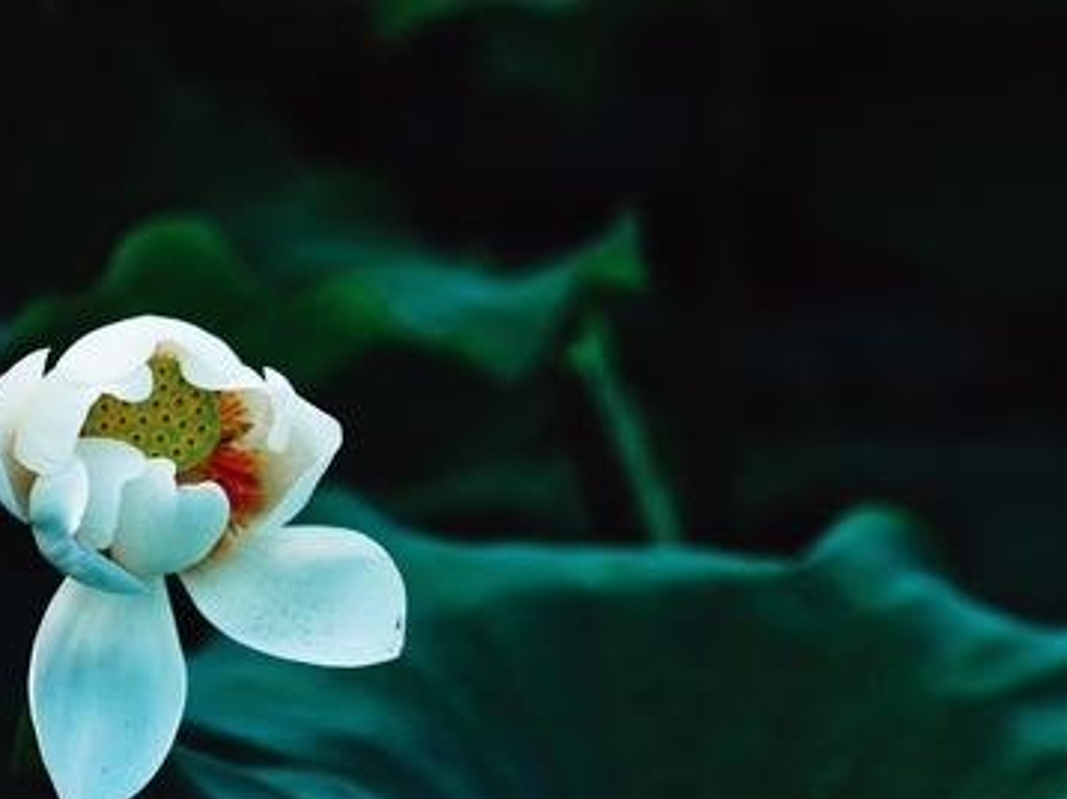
Prompt: What's the grasp width for the lotus flower seen at (162, 514)? I need it in m. Roughly is fine. Just the number.
Response: 0.11

Prompt: Width across the yellow seed pod seen at (162, 418), please. I need it in m. Roughly is fine. Just the number.
Response: 0.03

Prompt: Determine whether the yellow seed pod seen at (162, 418) or the blurred green leaf seen at (323, 299) is closer to the camera.
Response: yellow seed pod

